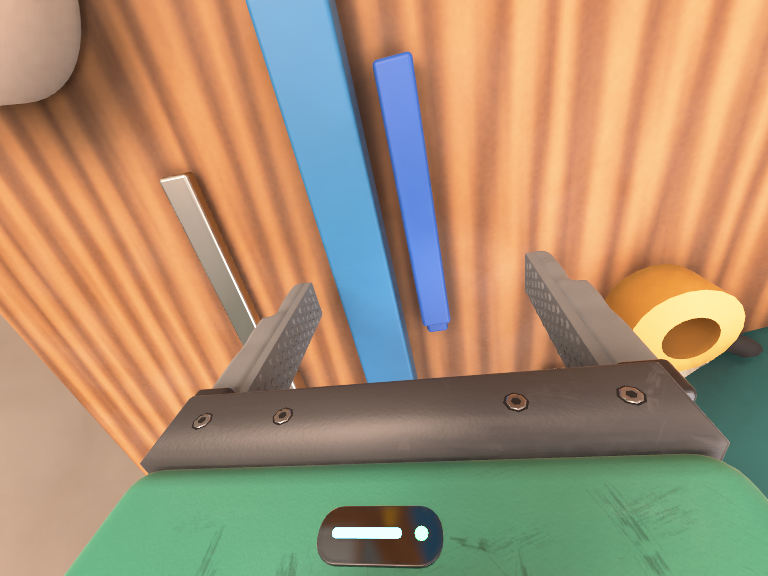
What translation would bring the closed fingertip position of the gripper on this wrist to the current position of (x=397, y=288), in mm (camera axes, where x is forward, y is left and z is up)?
(29, 8, -1)

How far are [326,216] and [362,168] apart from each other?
0.092 ft

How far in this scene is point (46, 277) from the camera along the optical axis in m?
0.209

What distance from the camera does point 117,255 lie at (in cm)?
19.9

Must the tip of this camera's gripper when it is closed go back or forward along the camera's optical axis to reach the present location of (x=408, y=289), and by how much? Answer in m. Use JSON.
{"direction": "forward", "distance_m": 0.035}

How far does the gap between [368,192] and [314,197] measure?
25mm

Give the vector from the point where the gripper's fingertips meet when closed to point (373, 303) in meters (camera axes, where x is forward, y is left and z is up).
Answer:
(0.017, 0.021, -0.009)

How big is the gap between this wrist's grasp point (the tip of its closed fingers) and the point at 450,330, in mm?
61

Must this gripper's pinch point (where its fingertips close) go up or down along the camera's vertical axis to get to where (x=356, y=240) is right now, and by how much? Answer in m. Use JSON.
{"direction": "up", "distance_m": 0.022}

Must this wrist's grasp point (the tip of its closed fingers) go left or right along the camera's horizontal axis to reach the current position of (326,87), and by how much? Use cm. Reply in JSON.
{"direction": "left", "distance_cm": 3.8}

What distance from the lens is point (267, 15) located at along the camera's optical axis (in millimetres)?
123

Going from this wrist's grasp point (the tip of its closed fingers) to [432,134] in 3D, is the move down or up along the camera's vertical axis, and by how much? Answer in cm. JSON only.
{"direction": "up", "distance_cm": 7.1}

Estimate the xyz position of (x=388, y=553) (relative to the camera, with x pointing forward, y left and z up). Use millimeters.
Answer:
(48, -1, -38)

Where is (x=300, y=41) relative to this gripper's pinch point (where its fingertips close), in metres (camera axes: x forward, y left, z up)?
(-0.038, 0.047, 0.091)

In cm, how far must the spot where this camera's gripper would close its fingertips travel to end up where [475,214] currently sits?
5.0

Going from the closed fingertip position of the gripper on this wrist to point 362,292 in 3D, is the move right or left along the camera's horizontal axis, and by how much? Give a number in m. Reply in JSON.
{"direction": "left", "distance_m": 0.027}

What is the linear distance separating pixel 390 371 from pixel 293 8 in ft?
0.580

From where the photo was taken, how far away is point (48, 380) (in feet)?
3.896

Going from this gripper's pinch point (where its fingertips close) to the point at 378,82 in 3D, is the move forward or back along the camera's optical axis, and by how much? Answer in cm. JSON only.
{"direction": "back", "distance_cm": 3.0}

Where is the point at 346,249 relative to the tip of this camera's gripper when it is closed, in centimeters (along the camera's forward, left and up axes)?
(0.2, 3.4, 1.8)
